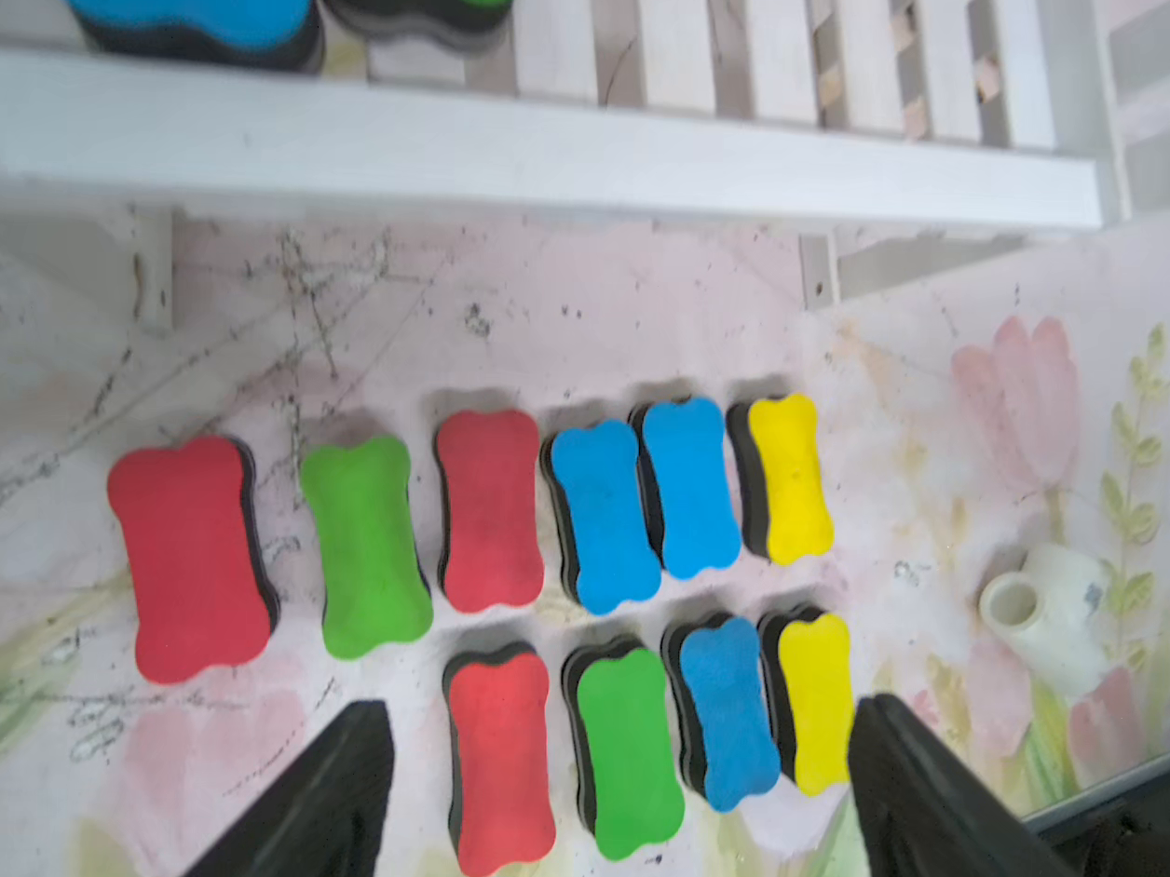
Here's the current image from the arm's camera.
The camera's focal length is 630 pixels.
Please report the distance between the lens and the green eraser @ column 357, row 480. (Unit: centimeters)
~22.3cm

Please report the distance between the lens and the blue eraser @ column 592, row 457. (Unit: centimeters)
~25.8cm

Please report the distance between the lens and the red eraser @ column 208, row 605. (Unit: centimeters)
~20.4cm

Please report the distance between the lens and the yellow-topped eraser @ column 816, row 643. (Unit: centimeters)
~28.7cm

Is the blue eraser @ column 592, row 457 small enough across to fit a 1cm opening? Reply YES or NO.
NO

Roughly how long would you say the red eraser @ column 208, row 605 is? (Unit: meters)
~0.067m

